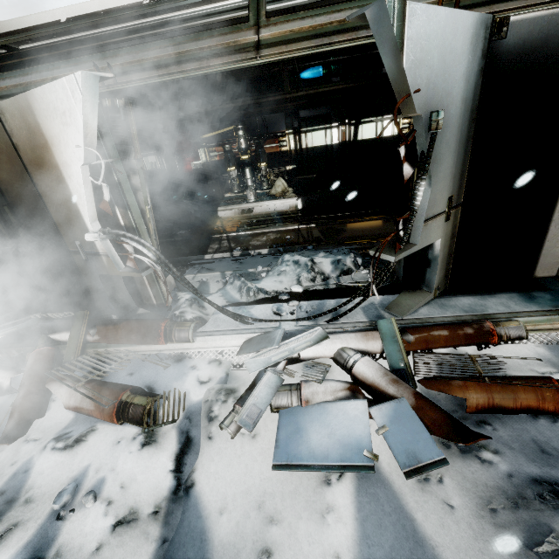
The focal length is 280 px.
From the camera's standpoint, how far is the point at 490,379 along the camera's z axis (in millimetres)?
2312

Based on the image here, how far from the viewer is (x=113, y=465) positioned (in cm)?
235

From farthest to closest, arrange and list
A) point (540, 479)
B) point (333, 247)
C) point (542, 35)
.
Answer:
point (333, 247), point (542, 35), point (540, 479)

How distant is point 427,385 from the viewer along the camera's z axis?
2430mm

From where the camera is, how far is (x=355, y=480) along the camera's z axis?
2166 mm

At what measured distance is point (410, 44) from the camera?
6.33ft

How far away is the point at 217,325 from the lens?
11.8ft

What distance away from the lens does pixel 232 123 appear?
9727 millimetres

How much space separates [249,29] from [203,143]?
8.51 m

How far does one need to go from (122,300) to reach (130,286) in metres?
0.26

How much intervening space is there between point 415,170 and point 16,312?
19.7 ft

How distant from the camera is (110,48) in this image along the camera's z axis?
6434 millimetres

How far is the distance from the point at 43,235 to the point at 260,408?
12.6ft

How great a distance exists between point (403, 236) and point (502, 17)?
2.03 meters

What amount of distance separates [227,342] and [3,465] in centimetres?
220

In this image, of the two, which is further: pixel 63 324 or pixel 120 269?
pixel 63 324

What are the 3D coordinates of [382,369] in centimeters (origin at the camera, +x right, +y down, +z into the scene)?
(97, 85, 265)

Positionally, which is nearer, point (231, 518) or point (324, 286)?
point (231, 518)

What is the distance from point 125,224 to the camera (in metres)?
3.60

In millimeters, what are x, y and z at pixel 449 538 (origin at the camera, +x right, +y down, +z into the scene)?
(1080, 1646, 1776)

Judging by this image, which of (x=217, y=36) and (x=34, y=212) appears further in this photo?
(x=34, y=212)

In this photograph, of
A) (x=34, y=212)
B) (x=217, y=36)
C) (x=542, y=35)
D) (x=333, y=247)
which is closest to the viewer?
(x=542, y=35)

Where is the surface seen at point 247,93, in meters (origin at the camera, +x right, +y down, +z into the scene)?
(-0.98, -5.73, 8.63)
